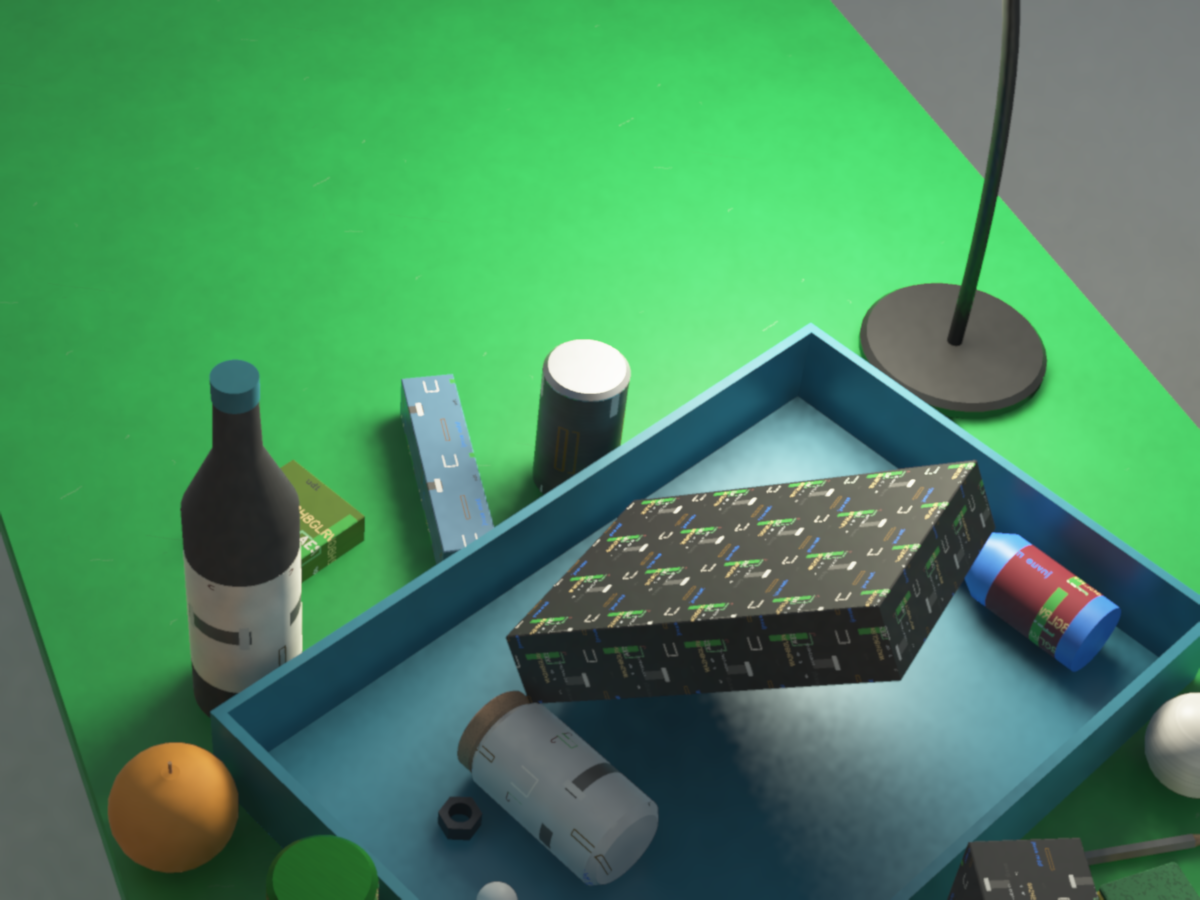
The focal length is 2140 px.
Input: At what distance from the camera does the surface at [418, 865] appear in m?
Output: In this image, the depth of the surface at [418, 865] is roughly 1.41 m.
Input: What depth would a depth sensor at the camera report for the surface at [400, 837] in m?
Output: Seen from the camera, the surface at [400, 837] lies at a depth of 1.43 m.
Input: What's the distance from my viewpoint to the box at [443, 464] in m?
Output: The scene depth at the box at [443, 464] is 1.62 m.
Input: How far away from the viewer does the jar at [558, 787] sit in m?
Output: The distance between the lens and the jar at [558, 787] is 1.39 m.
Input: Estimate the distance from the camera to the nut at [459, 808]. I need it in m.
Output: The scene depth at the nut at [459, 808] is 1.44 m.
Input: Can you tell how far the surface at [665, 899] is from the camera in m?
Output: Measured from the camera, the surface at [665, 899] is 1.41 m away.
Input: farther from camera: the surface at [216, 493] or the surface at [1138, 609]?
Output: Seen from the camera, of the surface at [216, 493] and the surface at [1138, 609] the further one is the surface at [1138, 609].
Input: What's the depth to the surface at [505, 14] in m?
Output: Measured from the camera, the surface at [505, 14] is 2.12 m away.
